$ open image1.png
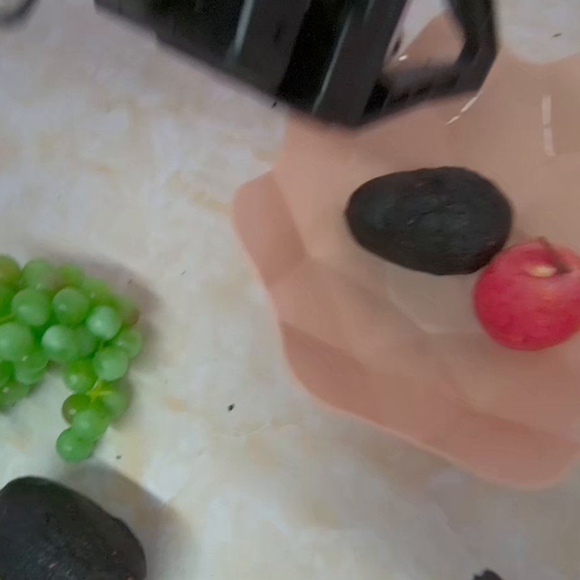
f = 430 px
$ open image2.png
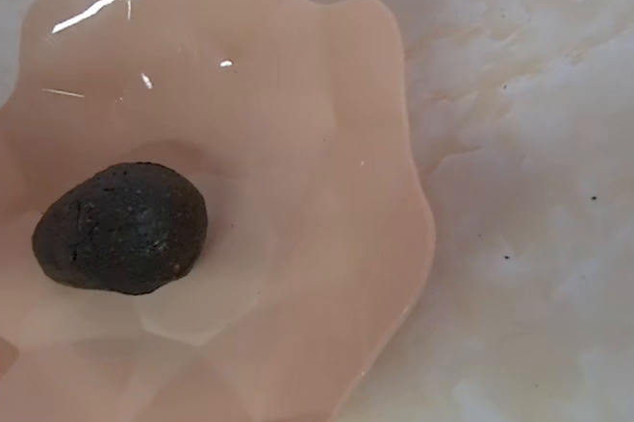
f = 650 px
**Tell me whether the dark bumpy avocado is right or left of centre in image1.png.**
right

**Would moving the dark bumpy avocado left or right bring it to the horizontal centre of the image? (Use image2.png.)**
right

